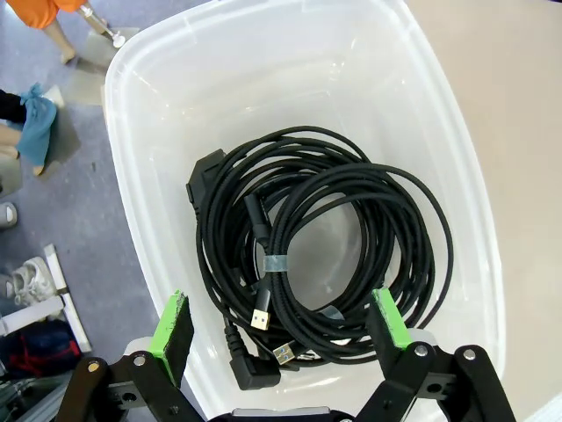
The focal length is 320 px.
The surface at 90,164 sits 1168mm from the camera.
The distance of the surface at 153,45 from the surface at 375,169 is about 172mm.
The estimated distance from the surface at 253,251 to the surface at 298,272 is 56mm.
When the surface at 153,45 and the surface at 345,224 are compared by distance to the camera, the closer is the surface at 153,45.
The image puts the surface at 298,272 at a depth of 280mm.
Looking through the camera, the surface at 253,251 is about 245mm away.
